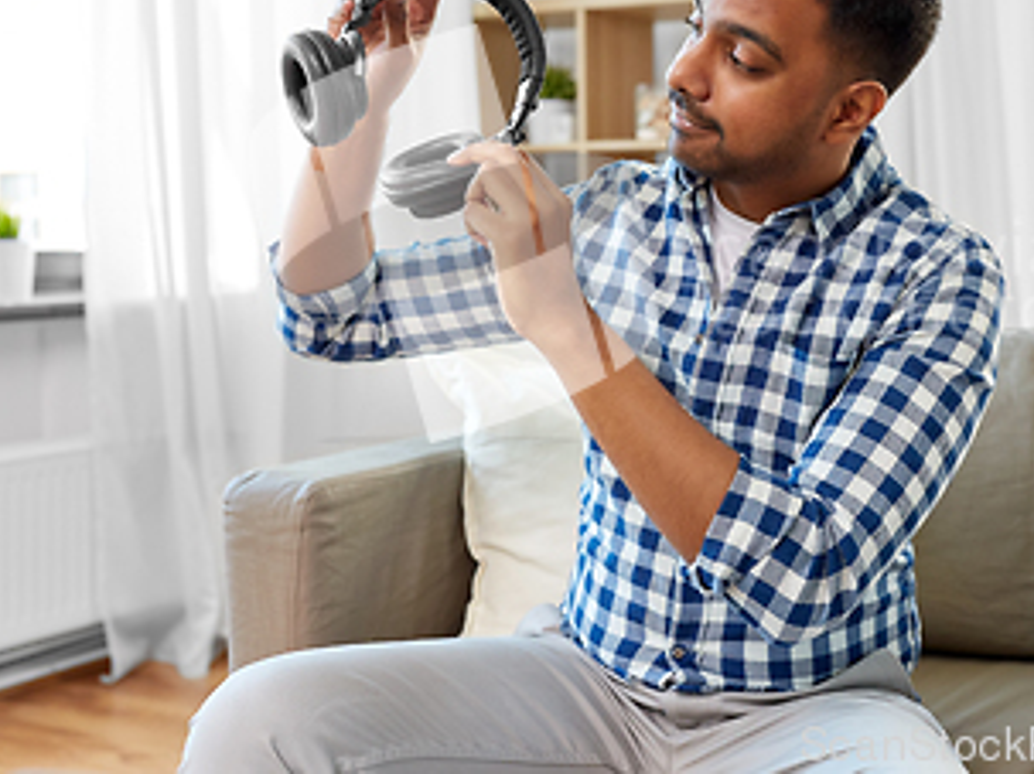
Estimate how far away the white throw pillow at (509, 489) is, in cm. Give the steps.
Endpoints: (465, 349), (516, 629)
Real size ≈ 31.5 cm
Size in pixels = √((516 − 465)² + (629 − 349)²) = 285 px
Focal length ≈ 1430 px
Depth = focal length × real size / size in pixels = 1430 × 31.5 / 285 = 158.1 cm
